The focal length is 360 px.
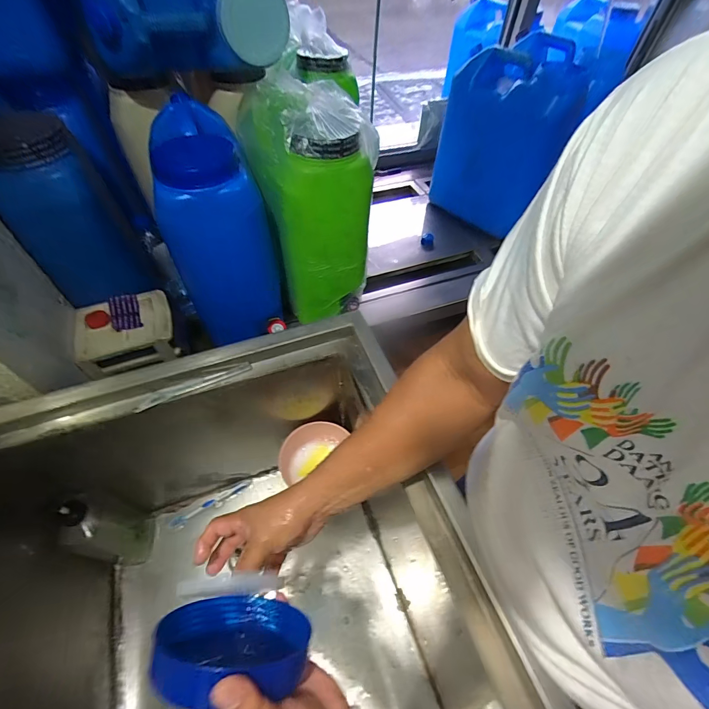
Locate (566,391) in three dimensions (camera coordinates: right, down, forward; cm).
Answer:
(13.9, 2.4, 23.6)

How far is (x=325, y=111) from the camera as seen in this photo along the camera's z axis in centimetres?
62.9

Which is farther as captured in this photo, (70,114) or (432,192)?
(432,192)

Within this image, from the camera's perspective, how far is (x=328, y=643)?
67.8 centimetres

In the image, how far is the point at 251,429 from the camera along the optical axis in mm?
959

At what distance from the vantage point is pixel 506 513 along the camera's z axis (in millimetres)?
345

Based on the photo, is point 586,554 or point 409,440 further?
point 409,440

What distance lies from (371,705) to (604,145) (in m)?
0.844

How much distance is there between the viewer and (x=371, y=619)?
70.7cm

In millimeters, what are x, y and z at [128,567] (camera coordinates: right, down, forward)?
(-473, 444, 754)

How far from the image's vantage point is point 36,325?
0.578 metres

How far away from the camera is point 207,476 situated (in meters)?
0.862

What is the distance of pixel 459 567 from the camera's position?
41.1cm

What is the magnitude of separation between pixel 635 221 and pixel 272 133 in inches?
23.43

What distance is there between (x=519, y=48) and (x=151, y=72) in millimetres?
1019

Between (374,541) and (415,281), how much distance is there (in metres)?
0.682

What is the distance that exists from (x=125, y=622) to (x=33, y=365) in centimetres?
52.7

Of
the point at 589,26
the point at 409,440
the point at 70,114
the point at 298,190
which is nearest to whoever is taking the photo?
the point at 409,440

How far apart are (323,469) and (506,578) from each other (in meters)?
0.207

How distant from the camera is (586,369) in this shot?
21.8 cm

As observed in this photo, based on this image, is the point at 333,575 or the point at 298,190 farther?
the point at 333,575

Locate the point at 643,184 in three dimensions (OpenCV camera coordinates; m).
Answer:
(0.145, -0.085, 0.181)

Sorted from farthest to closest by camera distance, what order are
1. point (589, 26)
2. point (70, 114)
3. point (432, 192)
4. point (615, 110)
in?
point (589, 26) → point (432, 192) → point (70, 114) → point (615, 110)
